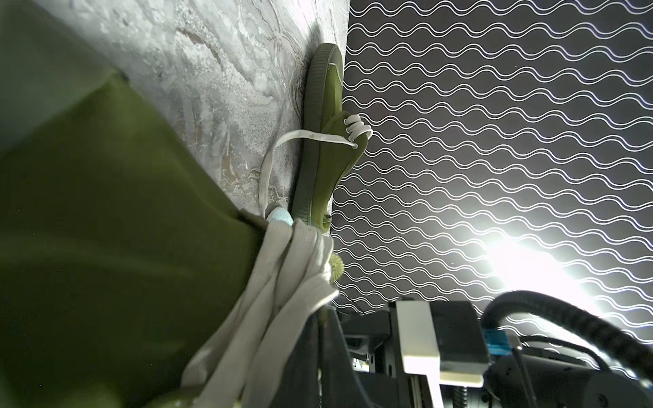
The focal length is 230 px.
- farther one between the spot at [386, 100] and the spot at [344, 370]: the spot at [386, 100]
- sensor-to-spot at [513, 79] distance: 53.5 cm
- the spot at [454, 66] camera range: 55.7 cm
- deeper of the spot at [538, 283] and the spot at [113, 46]: the spot at [538, 283]
- the spot at [571, 80] distance to camera: 50.9 cm
- the spot at [344, 370] / the spot at [513, 79] distance: 71.1 cm
